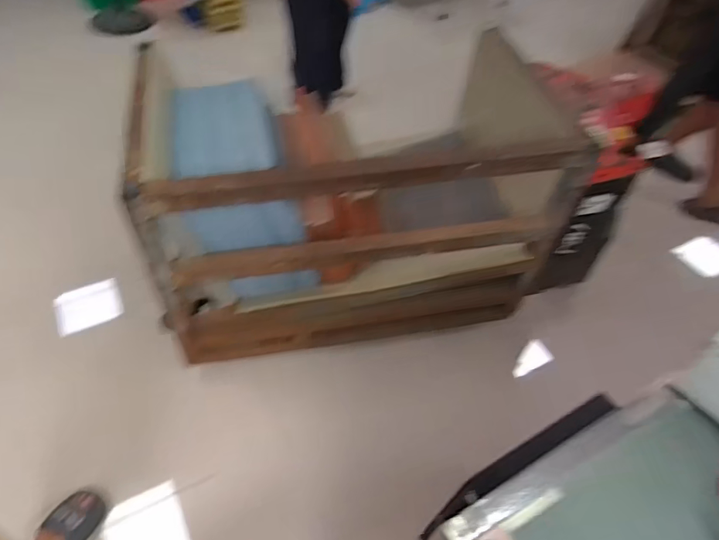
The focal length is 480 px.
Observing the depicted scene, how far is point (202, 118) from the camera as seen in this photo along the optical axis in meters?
1.172

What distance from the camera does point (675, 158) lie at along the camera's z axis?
2406 millimetres

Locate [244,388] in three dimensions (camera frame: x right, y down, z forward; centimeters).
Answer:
(-37.1, 38.2, 152.0)

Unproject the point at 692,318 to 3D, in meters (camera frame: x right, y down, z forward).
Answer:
(0.821, 0.122, 1.247)

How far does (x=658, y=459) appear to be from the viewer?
0.667 m

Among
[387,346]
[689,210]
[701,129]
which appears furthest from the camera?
[689,210]

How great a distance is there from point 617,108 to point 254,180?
1.051m

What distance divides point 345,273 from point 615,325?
2.630ft

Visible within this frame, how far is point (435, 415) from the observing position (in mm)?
1672

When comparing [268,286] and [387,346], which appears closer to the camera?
[268,286]

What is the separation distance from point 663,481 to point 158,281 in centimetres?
99.6

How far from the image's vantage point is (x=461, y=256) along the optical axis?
62.14 inches

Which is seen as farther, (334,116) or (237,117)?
(334,116)

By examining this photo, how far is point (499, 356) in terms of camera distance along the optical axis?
1.673 m

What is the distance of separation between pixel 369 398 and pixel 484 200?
2.534 ft

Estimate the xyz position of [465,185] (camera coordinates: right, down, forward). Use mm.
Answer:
(357, -286, 1685)

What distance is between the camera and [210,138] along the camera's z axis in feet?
3.860

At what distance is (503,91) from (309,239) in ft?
2.638

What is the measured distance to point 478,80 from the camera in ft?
5.311

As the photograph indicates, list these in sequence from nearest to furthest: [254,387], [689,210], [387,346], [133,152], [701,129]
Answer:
[133,152]
[254,387]
[387,346]
[701,129]
[689,210]

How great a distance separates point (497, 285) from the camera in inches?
63.03

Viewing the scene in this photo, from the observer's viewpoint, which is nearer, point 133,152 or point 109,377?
point 133,152

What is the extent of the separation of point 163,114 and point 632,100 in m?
1.250
